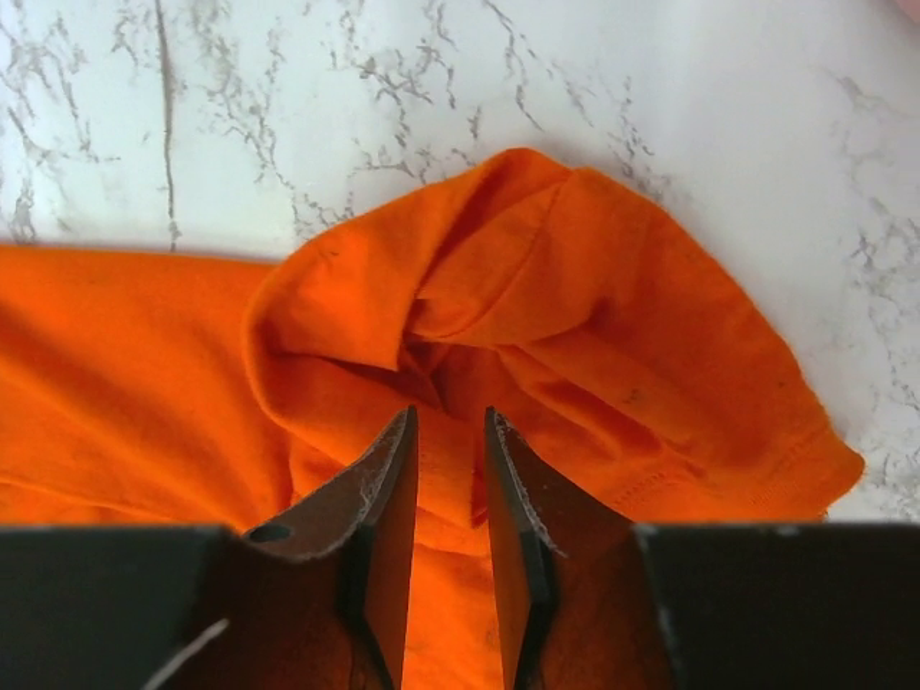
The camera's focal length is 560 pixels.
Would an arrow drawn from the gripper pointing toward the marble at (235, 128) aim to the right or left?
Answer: left
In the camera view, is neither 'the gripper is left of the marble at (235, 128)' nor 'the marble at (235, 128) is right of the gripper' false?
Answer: no
